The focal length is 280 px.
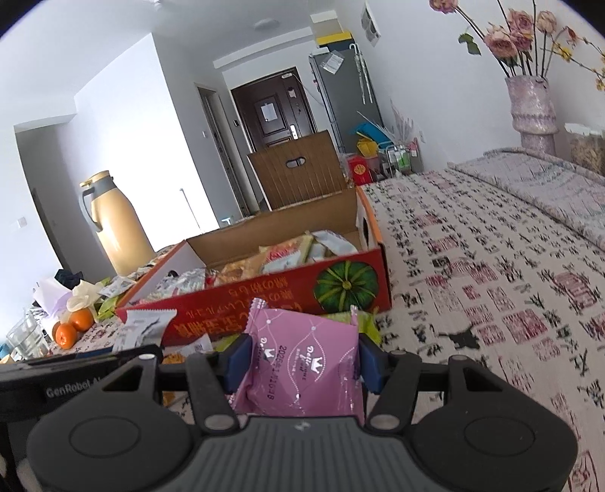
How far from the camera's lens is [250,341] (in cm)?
12.5

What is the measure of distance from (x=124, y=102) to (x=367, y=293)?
3.299 meters

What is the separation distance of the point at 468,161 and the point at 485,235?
442mm

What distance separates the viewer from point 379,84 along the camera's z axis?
2.130 meters

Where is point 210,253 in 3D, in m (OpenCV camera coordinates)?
(-0.169, -0.037, 0.492)

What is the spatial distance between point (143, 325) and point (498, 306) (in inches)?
11.81

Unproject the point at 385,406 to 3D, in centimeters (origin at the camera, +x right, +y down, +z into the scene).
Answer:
(2.0, 3.2, 6.0)

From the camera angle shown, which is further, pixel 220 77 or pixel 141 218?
pixel 220 77

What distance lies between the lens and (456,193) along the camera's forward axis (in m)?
0.466

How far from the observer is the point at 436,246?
32.8 cm

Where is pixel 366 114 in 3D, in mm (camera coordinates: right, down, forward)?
(675, -1688, 2606)

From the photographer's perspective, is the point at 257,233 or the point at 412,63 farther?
the point at 412,63

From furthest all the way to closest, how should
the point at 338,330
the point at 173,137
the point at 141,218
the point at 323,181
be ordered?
the point at 141,218 > the point at 173,137 > the point at 323,181 > the point at 338,330

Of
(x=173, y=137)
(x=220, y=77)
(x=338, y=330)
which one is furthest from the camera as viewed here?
(x=220, y=77)

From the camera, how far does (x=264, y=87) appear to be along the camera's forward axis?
389.0cm

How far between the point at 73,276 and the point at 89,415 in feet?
8.992

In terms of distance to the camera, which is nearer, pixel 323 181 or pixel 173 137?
pixel 323 181

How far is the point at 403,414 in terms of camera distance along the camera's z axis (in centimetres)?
5.7

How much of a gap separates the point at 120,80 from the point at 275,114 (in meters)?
2.662

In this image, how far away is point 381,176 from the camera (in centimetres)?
202.3

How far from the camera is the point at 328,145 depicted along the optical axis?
118.5cm

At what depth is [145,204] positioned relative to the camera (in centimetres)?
270.3

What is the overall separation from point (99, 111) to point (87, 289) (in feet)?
10.184
